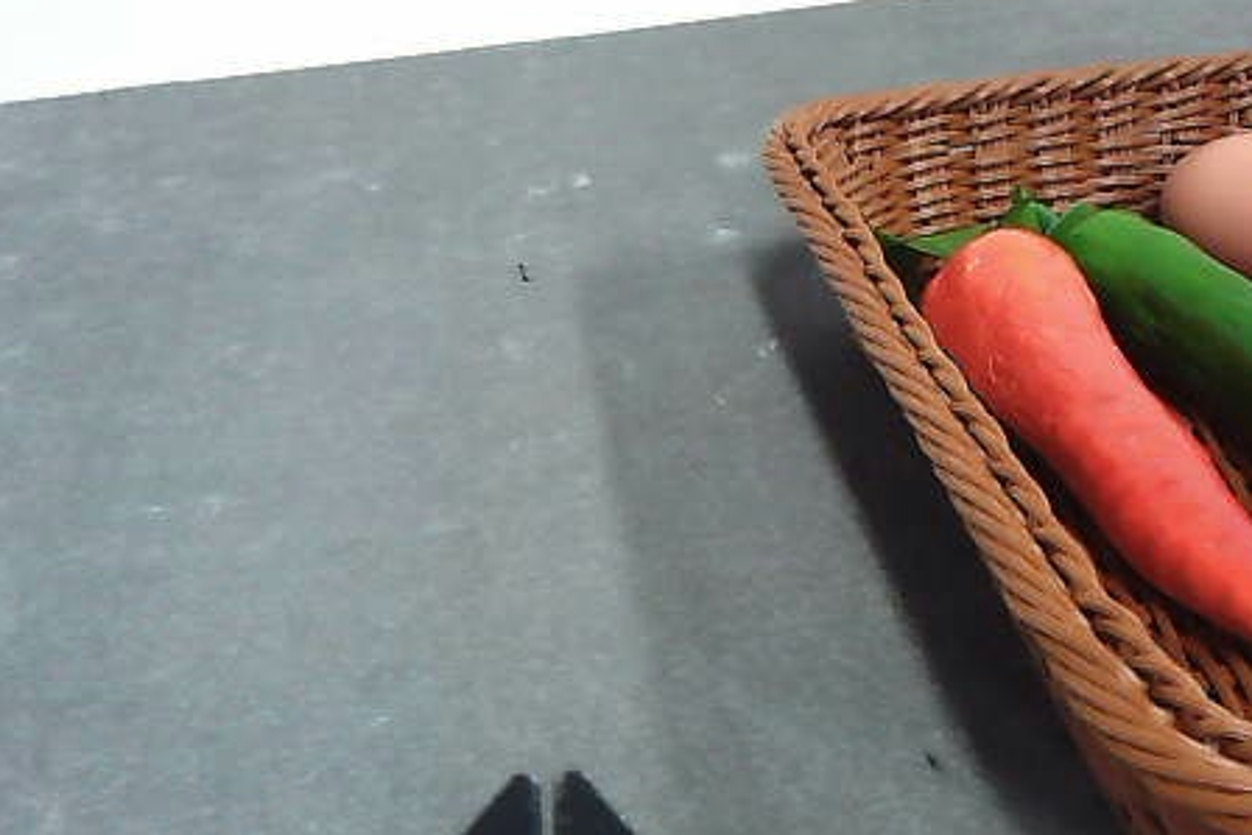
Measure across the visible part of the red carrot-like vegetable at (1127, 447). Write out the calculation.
Actual size ≈ 2.8 cm
Edges: (1072, 488), (1174, 414)
Apparent size = √((1174 - 1072)² + (488 - 414)²) = 126 px
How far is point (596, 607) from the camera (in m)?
0.32
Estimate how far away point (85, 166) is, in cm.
61.8
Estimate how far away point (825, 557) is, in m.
0.33
